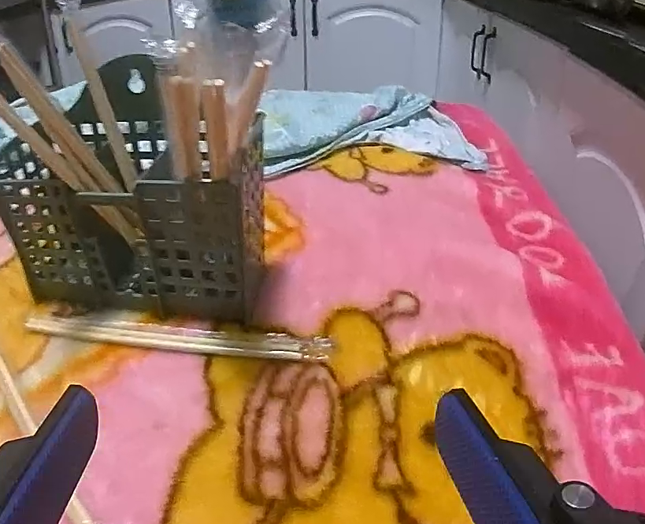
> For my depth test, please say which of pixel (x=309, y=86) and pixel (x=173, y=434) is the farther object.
pixel (x=309, y=86)
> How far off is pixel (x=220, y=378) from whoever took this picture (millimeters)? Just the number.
276
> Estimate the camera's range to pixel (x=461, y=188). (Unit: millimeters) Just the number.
463
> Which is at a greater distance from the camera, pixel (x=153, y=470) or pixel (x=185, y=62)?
pixel (x=153, y=470)
